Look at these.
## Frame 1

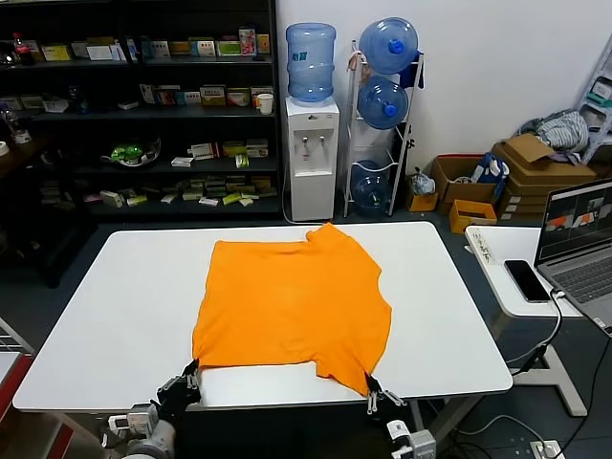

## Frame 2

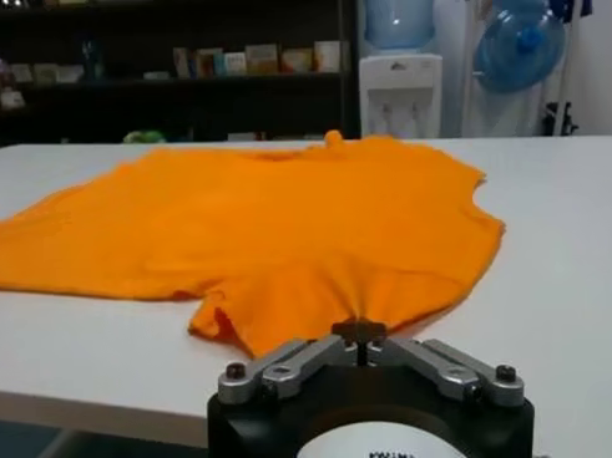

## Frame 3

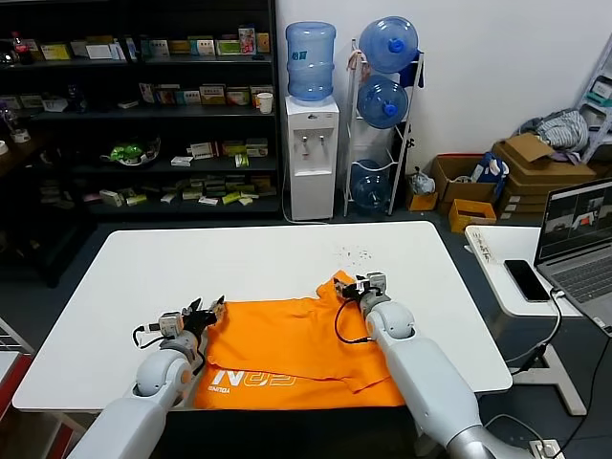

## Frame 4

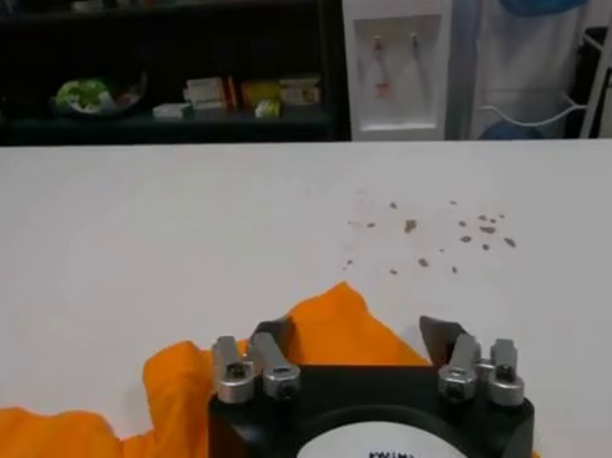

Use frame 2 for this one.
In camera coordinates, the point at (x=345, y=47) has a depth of 165 centimeters.
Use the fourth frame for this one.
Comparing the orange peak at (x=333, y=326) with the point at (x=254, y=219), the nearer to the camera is the orange peak at (x=333, y=326).
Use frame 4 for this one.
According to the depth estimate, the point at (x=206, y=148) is 47 centimeters from the camera.
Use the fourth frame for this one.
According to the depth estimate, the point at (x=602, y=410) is 17 centimeters from the camera.
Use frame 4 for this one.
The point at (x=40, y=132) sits 170 centimeters from the camera.
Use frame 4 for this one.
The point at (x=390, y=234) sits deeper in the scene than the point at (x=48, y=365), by 5 centimeters.
